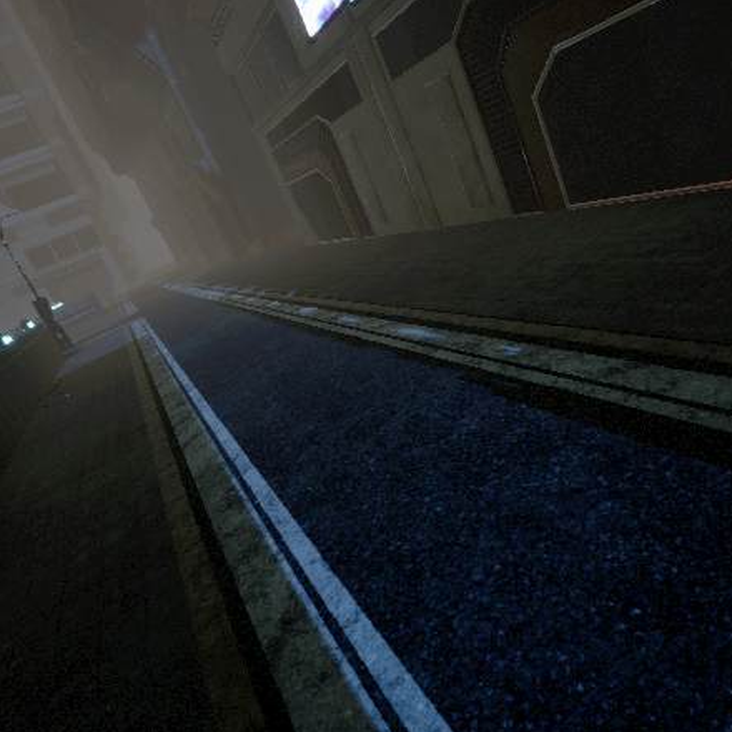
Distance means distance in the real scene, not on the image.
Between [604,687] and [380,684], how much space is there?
4.16 ft

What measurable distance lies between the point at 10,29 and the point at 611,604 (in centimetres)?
8031

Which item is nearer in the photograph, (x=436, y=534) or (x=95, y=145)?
(x=436, y=534)

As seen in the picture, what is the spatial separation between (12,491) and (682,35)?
13.7 meters

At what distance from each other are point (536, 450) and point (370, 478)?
1639mm

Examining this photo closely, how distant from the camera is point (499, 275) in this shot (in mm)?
9333

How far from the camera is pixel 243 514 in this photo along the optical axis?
5.78m

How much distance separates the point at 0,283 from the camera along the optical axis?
60.0 m

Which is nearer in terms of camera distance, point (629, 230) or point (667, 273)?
point (667, 273)

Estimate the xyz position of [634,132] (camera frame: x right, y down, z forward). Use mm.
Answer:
(4934, -4315, 9326)

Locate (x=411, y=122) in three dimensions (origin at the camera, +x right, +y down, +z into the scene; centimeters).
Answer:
(131, -698, 1450)

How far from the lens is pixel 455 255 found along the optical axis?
12074 mm

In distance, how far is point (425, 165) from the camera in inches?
593

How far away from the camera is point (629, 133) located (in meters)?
9.42

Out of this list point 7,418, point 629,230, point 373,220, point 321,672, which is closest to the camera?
point 321,672

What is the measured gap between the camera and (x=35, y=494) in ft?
30.3

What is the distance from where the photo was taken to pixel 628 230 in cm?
864

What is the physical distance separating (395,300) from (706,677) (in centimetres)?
860

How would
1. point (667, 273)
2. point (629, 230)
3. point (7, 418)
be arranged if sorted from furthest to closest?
point (7, 418) → point (629, 230) → point (667, 273)

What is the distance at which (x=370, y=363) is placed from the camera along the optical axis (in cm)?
823

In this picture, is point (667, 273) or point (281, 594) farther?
point (667, 273)

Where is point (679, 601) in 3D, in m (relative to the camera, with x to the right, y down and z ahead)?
(1.71, 1.26, 3.02)

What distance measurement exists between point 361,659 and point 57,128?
248 feet
